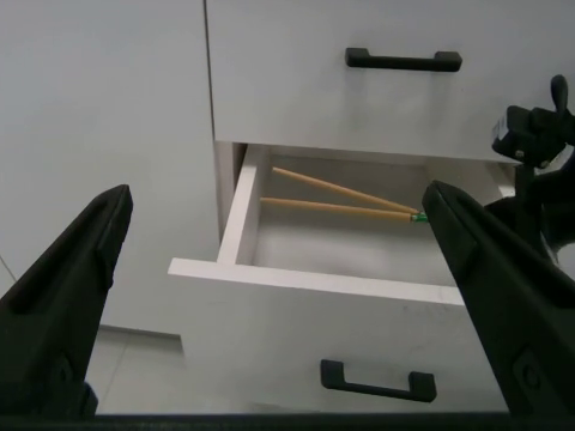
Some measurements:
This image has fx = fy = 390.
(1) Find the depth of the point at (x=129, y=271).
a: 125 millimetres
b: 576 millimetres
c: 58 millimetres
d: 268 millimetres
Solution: b
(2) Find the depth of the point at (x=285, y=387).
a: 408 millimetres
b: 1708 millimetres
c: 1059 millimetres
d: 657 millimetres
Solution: a
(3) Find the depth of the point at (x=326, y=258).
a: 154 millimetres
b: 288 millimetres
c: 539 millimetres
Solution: c
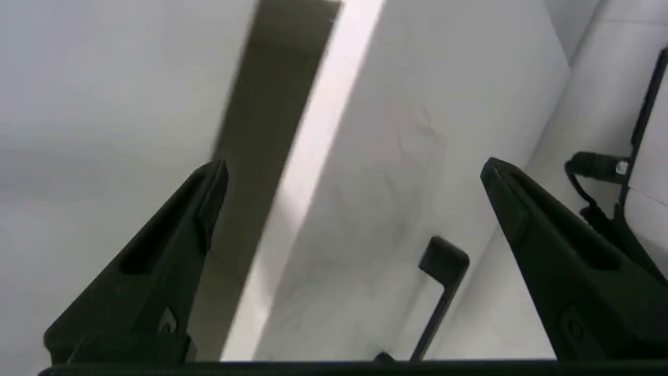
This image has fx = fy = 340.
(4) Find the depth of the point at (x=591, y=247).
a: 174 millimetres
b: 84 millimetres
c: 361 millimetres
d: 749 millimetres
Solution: b
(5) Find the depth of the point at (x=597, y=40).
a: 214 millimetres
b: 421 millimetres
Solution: b
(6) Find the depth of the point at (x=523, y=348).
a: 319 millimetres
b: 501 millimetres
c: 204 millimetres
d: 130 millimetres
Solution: b
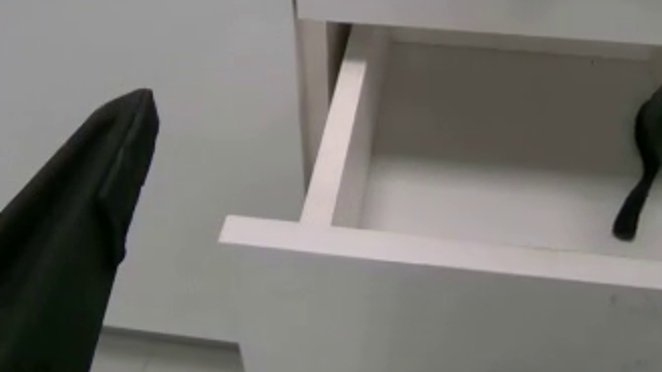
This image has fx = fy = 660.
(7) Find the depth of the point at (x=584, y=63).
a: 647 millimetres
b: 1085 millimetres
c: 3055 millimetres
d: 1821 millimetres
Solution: a
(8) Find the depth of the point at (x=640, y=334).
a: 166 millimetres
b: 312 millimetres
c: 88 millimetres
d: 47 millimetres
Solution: b
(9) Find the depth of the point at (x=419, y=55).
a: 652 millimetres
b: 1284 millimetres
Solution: a
